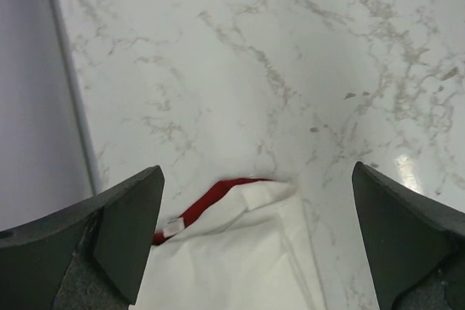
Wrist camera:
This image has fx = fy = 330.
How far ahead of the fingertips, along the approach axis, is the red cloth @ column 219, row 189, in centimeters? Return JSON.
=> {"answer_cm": 12.8}
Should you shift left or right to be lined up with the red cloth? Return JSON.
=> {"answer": "left"}
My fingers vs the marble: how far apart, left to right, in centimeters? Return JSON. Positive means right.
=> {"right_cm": 3.2}
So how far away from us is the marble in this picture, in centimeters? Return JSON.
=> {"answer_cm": 43.1}
